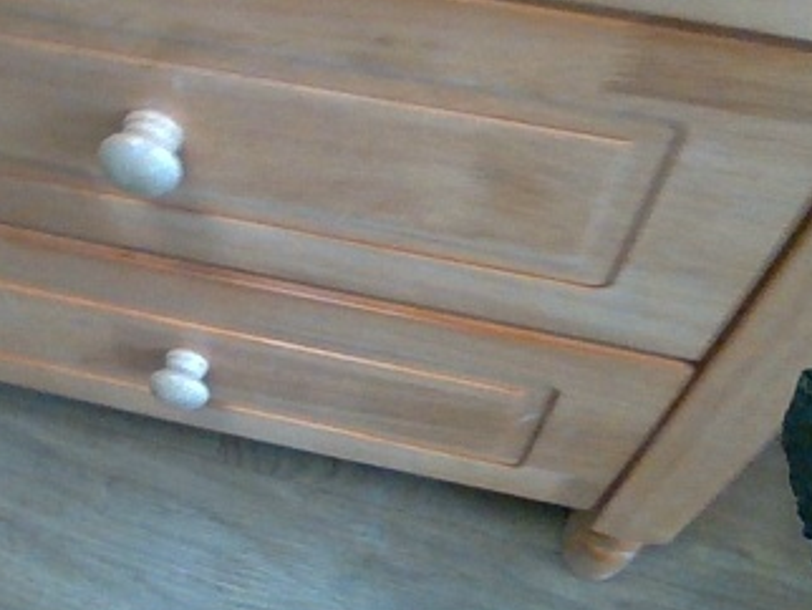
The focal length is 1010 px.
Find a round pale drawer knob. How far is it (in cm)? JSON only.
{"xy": [139, 160], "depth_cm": 28.9}
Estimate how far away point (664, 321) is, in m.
0.32
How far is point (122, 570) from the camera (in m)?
0.55
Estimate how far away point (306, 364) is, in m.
0.40
